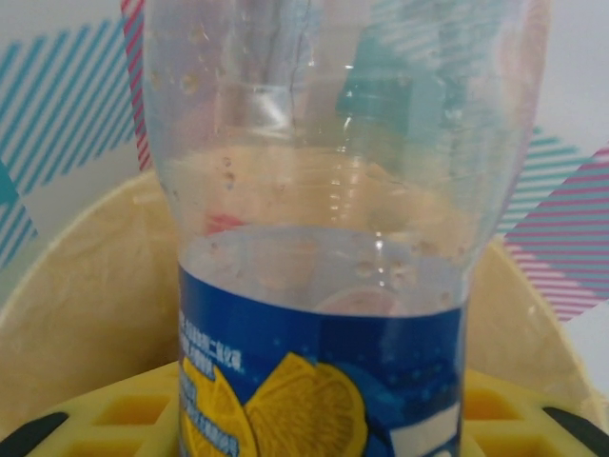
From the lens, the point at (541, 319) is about 8.0 inches away.
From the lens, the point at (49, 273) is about 6.2 inches away.
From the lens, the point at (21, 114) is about 7.7 inches away.
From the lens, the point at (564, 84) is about 8.8 inches away.
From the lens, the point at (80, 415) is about 2.4 inches away.
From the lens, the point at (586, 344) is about 12.4 inches away.
